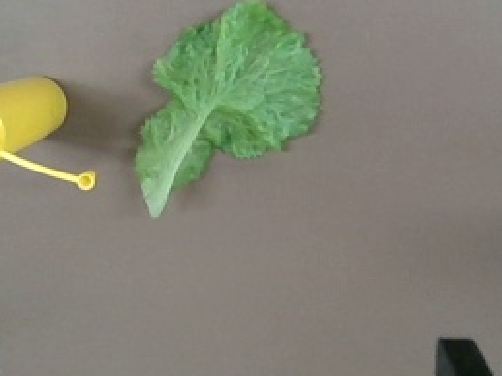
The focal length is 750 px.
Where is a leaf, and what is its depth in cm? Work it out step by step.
Pixel: (243, 78)
Edges: (141, 139), (309, 49)
Size in pixels = √((309 − 141)² + (139 − 49)²) = 191 px
Actual size ≈ 14.4 cm
Distance = focal length × actual size ÷ size in pixels = 750 × 14.4 ÷ 191 = 56.5 cm
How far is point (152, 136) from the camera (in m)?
0.568
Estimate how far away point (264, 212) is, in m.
0.588
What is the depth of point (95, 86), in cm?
57.9
